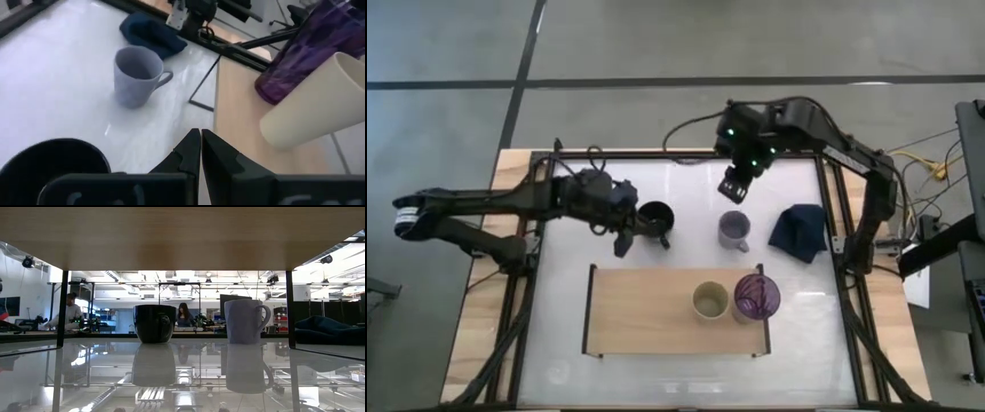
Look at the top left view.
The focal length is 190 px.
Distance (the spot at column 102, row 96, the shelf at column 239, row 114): 312 millimetres.
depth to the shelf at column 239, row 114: 287 millimetres.
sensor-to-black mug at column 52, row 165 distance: 259 millimetres.
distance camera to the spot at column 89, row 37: 528 millimetres.
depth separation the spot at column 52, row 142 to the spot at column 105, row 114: 166 millimetres.
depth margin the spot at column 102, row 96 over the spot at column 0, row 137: 121 millimetres.
